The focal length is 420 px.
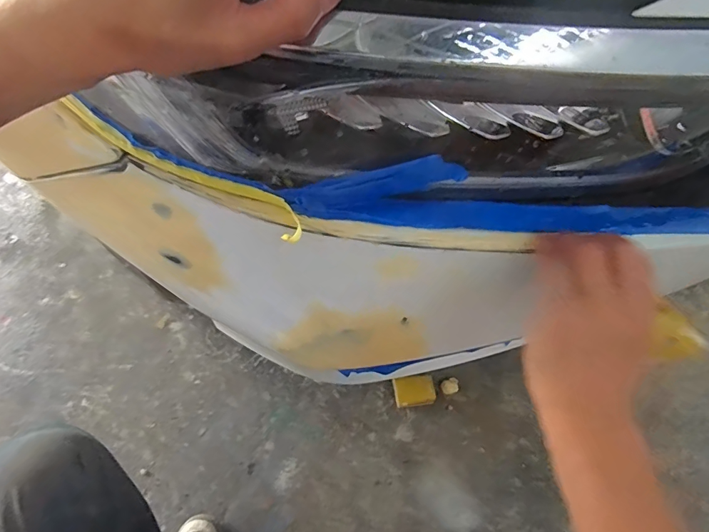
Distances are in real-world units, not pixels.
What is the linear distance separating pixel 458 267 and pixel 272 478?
634mm

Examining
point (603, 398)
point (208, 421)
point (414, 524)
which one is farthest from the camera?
point (208, 421)

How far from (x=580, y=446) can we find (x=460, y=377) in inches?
23.61

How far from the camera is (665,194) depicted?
1.224 feet

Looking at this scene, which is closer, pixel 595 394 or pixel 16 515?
pixel 595 394

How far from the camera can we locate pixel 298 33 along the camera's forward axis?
0.197 meters

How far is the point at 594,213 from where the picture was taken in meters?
0.346

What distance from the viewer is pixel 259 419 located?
82.6cm

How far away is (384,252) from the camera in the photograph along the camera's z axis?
12.95 inches

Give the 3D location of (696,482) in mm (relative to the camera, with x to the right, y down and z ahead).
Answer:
(630, 399, 774)

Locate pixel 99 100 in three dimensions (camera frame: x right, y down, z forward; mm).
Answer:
(-150, -97, 247)

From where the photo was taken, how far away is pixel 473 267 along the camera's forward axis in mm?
339

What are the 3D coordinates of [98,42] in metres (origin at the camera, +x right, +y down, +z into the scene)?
(-0.112, -0.098, 0.184)

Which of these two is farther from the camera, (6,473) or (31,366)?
(31,366)

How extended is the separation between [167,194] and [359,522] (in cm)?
68.9

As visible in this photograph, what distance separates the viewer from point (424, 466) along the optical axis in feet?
2.560

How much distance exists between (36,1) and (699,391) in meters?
1.117

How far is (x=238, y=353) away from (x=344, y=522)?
0.377 meters

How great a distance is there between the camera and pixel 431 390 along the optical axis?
824 mm

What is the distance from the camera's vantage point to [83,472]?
464 mm

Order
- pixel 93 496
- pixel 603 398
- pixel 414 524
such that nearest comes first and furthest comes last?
pixel 603 398, pixel 93 496, pixel 414 524

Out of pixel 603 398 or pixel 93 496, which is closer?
pixel 603 398

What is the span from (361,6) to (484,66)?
73 mm
